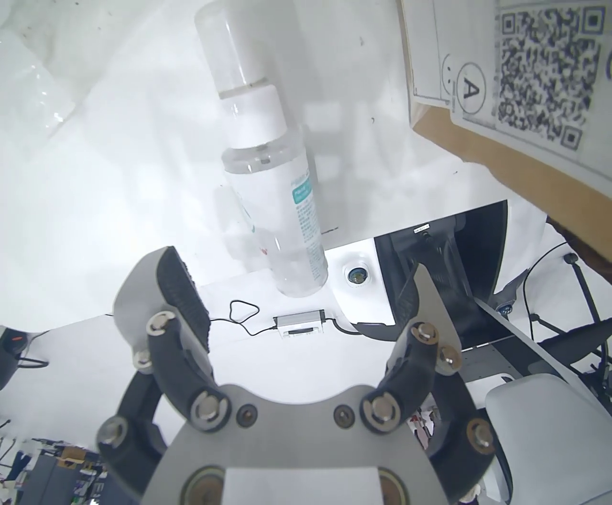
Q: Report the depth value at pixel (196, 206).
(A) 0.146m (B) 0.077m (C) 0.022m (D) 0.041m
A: (A) 0.146m
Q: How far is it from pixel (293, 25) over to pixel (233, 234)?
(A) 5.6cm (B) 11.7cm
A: (B) 11.7cm
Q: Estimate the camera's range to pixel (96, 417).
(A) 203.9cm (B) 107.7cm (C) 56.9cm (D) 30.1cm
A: (A) 203.9cm
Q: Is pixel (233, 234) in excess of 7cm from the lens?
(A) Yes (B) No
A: (A) Yes
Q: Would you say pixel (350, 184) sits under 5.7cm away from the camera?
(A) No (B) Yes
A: (A) No
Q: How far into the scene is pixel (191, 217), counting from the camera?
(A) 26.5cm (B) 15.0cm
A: (B) 15.0cm
